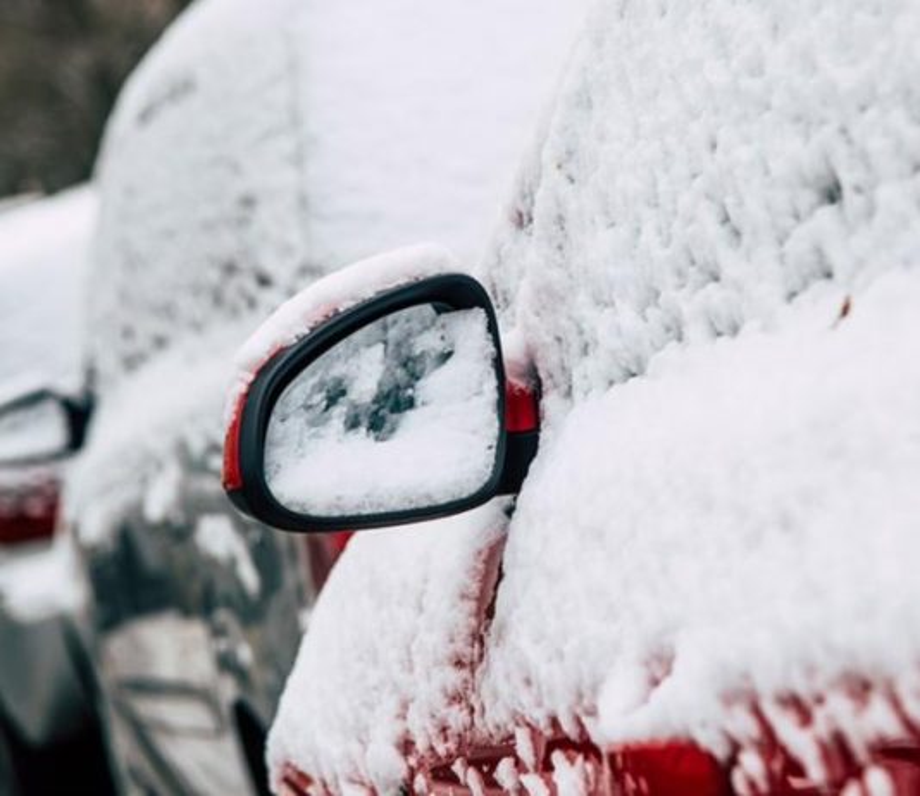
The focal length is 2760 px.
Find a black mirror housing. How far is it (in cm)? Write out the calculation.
Location: (324, 340)
Endpoints: (224, 457), (503, 371)
Apparent span = sqrt((503 - 224)^2 + (457 - 371)^2) = 292 px
True span: about 21.4 cm
Depth = focal length * true span / apparent span = 2760 * 21.4 / 292 = 202.3 cm
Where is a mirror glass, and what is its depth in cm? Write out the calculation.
Location: (390, 417)
Endpoints: (271, 491), (495, 352)
Apparent span = sqrt((495 - 271)^2 + (491 - 352)^2) = 264 px
True span: about 19.6 cm
Depth = focal length * true span / apparent span = 2760 * 19.6 / 264 = 204.9 cm
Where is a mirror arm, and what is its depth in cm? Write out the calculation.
Location: (519, 435)
Endpoints: (514, 493), (524, 385)
Apparent span = sqrt((524 - 514)^2 + (493 - 385)^2) = 108 px
True span: about 8.1 cm
Depth = focal length * true span / apparent span = 2760 * 8.1 / 108 = 207.0 cm
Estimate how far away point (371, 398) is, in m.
2.073
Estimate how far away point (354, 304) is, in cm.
203.0
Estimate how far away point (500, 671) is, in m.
1.962
